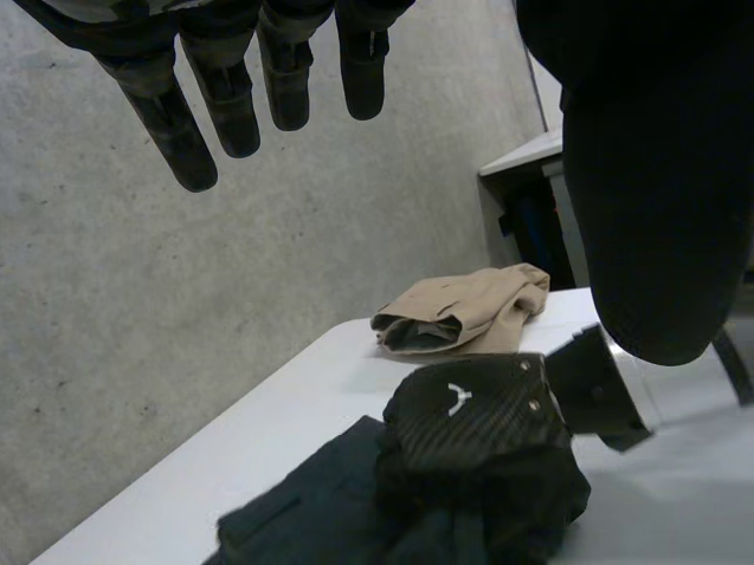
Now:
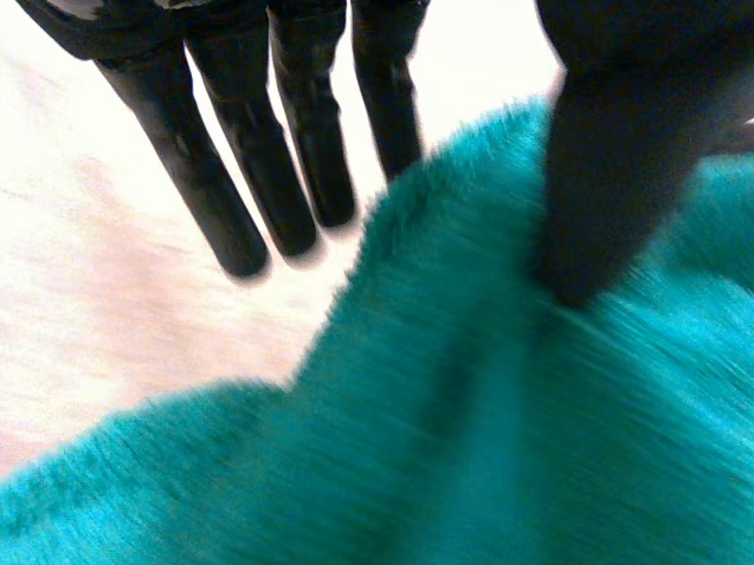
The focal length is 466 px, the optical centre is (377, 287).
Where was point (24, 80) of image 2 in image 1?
out of view
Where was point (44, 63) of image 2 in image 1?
out of view
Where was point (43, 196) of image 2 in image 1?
out of view
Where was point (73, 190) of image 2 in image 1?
out of view
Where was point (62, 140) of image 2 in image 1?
out of view
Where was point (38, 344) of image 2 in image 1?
out of view
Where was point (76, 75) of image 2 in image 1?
out of view
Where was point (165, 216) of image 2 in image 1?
out of view
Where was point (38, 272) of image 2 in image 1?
out of view
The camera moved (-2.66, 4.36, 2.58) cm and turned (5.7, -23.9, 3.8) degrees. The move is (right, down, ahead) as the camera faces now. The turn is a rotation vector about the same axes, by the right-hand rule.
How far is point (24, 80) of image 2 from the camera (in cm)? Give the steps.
Match in image 1: out of view, so can't triangulate
Depth ≈ 58.9 cm
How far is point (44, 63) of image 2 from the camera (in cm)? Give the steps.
Match in image 1: out of view, so can't triangulate
Depth ≈ 60.5 cm
